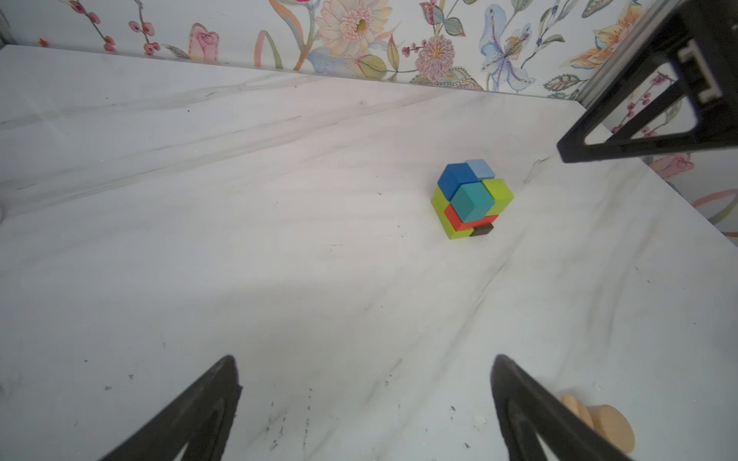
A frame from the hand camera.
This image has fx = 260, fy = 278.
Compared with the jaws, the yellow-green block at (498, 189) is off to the right.
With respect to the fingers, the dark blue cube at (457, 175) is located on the right.
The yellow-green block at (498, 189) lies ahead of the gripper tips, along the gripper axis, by 22.5cm.
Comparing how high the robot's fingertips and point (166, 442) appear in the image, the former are higher.
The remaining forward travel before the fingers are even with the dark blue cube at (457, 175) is 23.3cm.
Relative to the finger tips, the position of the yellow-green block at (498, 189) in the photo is higher.
